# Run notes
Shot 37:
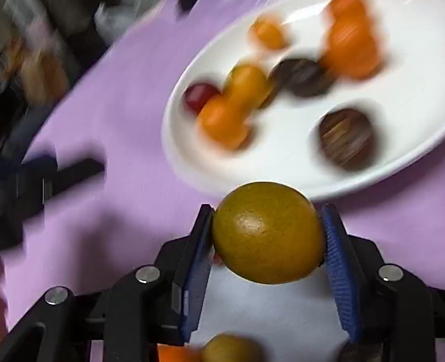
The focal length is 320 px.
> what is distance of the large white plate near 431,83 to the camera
17.7 centimeters
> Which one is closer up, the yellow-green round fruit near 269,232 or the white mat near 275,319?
the yellow-green round fruit
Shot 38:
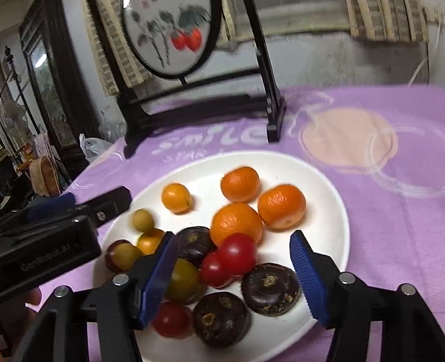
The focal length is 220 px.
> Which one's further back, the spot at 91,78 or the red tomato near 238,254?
the spot at 91,78
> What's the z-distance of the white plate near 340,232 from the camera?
14.9 centimeters
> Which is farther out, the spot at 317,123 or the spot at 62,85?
the spot at 62,85
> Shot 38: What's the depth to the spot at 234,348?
12.2 centimeters
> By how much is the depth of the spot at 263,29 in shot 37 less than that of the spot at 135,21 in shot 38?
9.8 centimeters
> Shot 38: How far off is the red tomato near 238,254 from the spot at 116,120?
152.4 centimeters
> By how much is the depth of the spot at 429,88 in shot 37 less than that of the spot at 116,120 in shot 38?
121.5 centimeters
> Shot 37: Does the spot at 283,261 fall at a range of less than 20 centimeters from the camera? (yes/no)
yes
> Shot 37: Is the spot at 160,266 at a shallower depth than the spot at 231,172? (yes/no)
yes
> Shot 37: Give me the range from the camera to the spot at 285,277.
10.5 centimeters
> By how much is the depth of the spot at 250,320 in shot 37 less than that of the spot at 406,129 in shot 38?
7.3 centimeters
